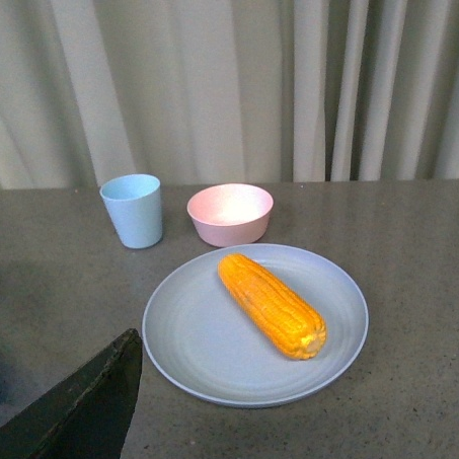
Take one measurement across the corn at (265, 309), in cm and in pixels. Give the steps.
Physical size ≈ 4.8 cm
Edge pixels: (253, 322), (288, 287)
Apparent size = √((288 - 253)² + (322 - 287)²) = 49 px
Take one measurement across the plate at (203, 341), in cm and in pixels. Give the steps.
Physical size ≈ 21.7 cm
Edge pixels: (143, 325), (367, 325)
Apparent size = 367 - 143 = 224 px
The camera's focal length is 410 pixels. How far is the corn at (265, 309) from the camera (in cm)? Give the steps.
Depth = focal length · physical size / apparent size = 410 · 4.8 / 49 = 40.2 cm
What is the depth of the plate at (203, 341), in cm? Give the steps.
Depth = focal length · physical size / apparent size = 410 · 21.7 / 224 = 39.7 cm
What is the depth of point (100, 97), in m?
0.63
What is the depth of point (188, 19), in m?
0.56
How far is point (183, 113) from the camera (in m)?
0.67
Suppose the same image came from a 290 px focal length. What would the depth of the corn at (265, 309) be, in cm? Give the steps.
Depth = focal length · physical size / apparent size = 290 · 4.8 / 49 = 28.4 cm
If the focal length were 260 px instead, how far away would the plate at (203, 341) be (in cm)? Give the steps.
Depth = focal length · physical size / apparent size = 260 · 21.7 / 224 = 25.2 cm
